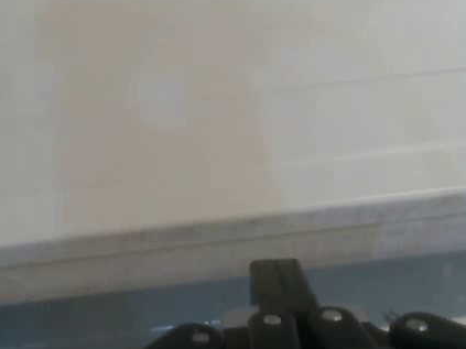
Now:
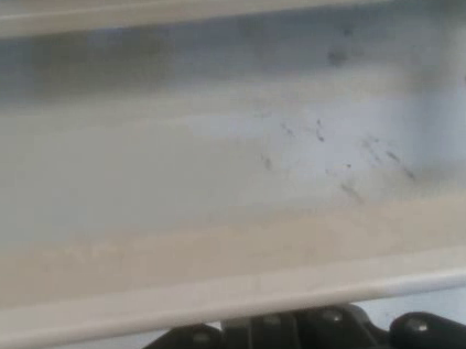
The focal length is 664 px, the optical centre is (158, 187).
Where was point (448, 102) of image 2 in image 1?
out of view
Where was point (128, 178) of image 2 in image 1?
out of view
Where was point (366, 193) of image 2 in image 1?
out of view
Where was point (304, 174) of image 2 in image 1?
out of view
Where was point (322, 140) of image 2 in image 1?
out of view
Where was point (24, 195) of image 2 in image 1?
out of view
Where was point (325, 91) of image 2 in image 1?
out of view
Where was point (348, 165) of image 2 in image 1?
out of view
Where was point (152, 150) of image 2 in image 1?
out of view
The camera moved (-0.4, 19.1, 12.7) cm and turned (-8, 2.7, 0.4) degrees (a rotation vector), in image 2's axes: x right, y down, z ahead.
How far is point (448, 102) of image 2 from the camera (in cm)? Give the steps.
Match in image 1: out of view, so can't triangulate
Depth ≈ 38.3 cm
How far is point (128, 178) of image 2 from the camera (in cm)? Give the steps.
Match in image 1: out of view, so can't triangulate
Depth ≈ 36.0 cm
